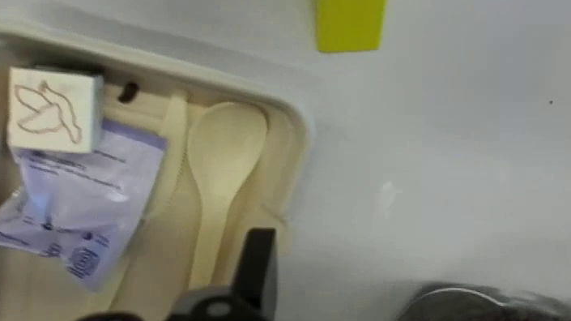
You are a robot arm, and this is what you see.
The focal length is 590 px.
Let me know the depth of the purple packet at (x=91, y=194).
That's 27.5cm.
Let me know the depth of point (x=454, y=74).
That's 28.9cm.
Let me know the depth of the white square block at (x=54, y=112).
That's 23.8cm.
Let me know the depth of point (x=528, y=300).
That's 35.1cm.
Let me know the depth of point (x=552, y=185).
That's 32.4cm.
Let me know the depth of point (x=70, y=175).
That's 26.9cm.
